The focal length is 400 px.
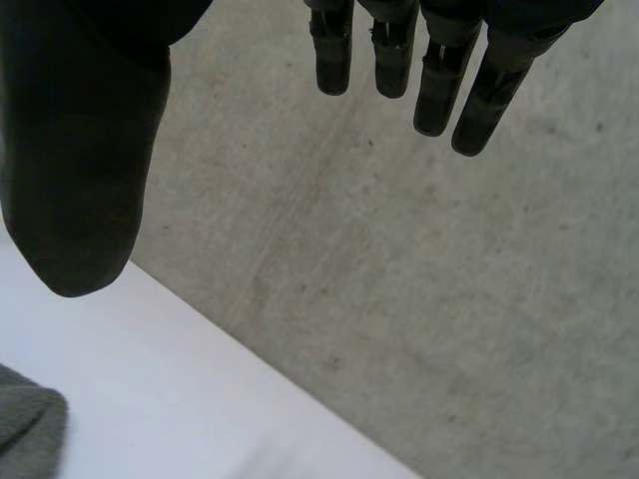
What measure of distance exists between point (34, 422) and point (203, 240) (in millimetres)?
454

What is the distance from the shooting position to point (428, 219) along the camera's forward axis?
2.079 feet

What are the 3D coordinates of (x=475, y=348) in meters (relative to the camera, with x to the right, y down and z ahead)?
(0.246, 0.174, 0.604)

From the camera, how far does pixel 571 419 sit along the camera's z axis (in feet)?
1.844

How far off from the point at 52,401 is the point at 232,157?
50.5 cm

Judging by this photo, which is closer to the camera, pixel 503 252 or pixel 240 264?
pixel 503 252

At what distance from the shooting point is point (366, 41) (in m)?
0.677

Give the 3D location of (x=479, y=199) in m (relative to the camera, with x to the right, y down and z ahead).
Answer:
(0.255, -0.058, 0.612)

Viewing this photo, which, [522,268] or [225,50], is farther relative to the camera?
[225,50]

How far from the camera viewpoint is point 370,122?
2.194 ft

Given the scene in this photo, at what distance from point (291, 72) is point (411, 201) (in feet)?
1.063

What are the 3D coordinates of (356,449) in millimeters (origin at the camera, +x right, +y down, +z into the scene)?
(63, 327, 598)

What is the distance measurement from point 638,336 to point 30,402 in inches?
28.51

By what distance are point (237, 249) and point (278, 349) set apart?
0.645ft

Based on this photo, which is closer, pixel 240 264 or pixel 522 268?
pixel 522 268

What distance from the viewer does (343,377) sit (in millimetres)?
663

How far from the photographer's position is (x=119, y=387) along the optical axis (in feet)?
1.503

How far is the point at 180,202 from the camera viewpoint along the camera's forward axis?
776mm

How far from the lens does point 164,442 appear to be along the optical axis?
1.392 ft

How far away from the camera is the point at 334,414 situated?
26.03 inches

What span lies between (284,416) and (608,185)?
581 millimetres
